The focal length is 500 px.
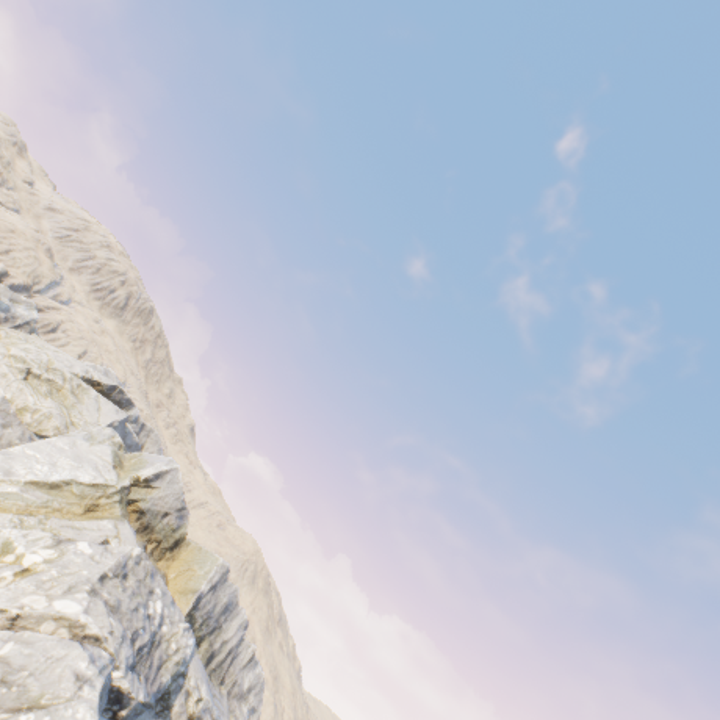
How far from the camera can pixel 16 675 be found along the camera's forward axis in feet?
39.1

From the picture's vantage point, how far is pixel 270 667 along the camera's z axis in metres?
63.4

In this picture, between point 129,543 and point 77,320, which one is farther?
point 77,320

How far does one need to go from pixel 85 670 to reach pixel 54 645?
1.27m

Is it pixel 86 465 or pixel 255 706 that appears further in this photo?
pixel 255 706

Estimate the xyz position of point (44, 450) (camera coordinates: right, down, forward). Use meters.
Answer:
(-15.84, 4.63, 25.19)

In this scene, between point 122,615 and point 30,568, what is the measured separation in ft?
11.1

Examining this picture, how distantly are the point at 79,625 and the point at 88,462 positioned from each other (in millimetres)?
13027

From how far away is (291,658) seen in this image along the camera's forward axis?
76304 millimetres

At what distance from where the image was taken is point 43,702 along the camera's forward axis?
11.4m

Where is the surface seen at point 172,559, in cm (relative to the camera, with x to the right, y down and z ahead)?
(-1068, 1147, 2803)

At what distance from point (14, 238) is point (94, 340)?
16.4m

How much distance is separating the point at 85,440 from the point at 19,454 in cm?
338

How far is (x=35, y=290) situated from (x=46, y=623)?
67.1m

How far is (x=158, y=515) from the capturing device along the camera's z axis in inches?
1076

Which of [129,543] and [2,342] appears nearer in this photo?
[129,543]

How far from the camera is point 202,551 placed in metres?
28.4

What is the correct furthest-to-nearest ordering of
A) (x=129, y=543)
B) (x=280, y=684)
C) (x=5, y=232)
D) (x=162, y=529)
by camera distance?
(x=5, y=232) → (x=280, y=684) → (x=162, y=529) → (x=129, y=543)

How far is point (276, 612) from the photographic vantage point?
77543mm

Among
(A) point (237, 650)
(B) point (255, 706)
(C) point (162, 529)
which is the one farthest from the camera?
(B) point (255, 706)

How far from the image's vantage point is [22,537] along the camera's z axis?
1656 cm

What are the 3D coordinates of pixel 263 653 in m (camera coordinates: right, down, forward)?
(-12.82, 38.99, 64.03)

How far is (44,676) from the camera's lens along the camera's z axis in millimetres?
12065
